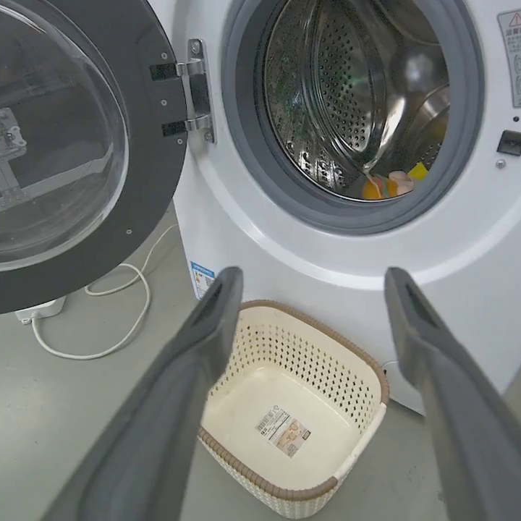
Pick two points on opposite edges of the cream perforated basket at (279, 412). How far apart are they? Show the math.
Real size ≈ 25.3 cm
Endpoints: (236, 479), (333, 331)
Size in pixels = sqrt((333 - 236)^2 + (479 - 331)^2) = 177 px
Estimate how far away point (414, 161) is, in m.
0.778
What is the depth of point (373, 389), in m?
0.530
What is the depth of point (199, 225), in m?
0.660
